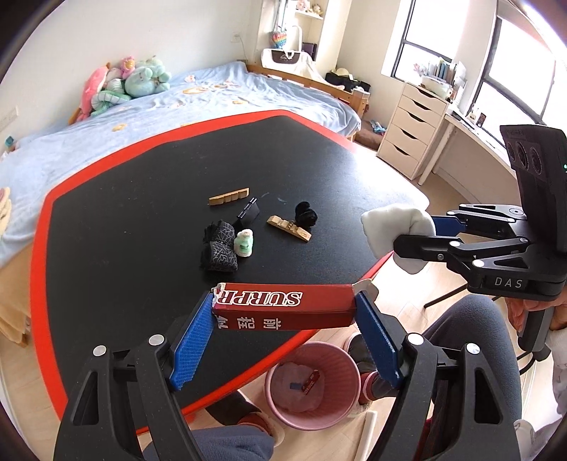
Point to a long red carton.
283,311
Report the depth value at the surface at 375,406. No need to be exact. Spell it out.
twenty inches
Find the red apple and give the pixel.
not in this picture
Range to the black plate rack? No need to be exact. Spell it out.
not in frame
